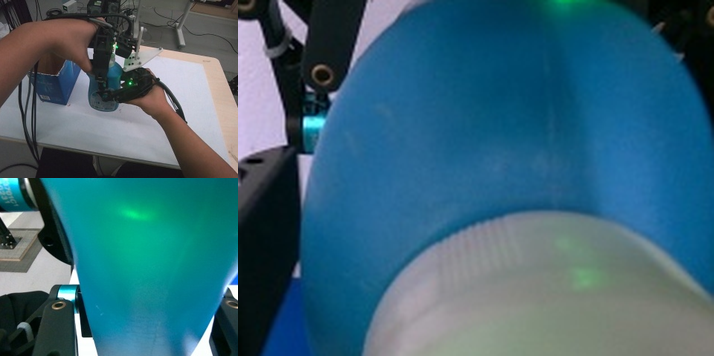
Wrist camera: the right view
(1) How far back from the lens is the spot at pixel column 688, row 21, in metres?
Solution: The camera sees the spot at pixel column 688, row 21 at a depth of 0.105 metres.
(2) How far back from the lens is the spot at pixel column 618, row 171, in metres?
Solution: The camera sees the spot at pixel column 618, row 171 at a depth of 0.063 metres.
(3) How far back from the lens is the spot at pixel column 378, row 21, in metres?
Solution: The camera sees the spot at pixel column 378, row 21 at a depth of 0.288 metres.
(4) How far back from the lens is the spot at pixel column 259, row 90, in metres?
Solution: The camera sees the spot at pixel column 259, row 90 at a depth of 0.291 metres.
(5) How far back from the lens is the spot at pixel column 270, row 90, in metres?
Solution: The camera sees the spot at pixel column 270, row 90 at a depth of 0.292 metres.
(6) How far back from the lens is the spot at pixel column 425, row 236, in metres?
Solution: The camera sees the spot at pixel column 425, row 236 at a depth of 0.060 metres.
